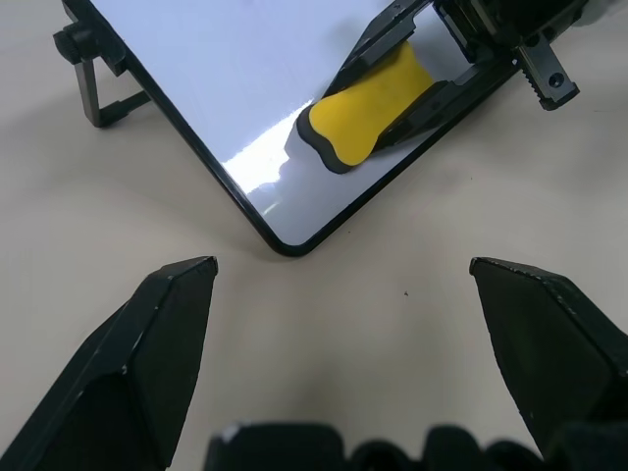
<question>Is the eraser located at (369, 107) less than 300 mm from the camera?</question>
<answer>Yes</answer>
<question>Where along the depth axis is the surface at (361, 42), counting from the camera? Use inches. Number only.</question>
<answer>6.6</answer>
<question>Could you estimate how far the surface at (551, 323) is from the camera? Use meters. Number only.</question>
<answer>0.071</answer>
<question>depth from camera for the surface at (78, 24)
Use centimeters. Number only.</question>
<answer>14.9</answer>
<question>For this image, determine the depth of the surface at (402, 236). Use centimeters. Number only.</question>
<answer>17.2</answer>
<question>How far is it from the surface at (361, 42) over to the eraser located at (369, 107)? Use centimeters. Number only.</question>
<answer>2.8</answer>
